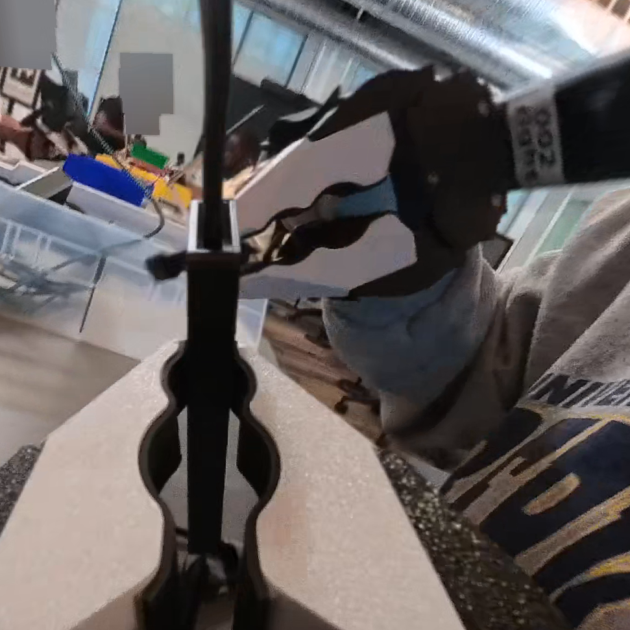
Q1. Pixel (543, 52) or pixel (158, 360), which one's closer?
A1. pixel (158, 360)

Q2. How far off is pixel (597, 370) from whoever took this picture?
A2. about 32.6 cm

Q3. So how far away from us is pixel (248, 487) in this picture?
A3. about 32.5 cm

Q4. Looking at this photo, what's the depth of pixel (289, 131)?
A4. about 26.0 cm

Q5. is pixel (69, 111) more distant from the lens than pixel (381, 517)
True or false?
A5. true

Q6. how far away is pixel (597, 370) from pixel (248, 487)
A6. about 20.9 cm

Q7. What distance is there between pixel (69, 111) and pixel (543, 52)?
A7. about 402.9 cm

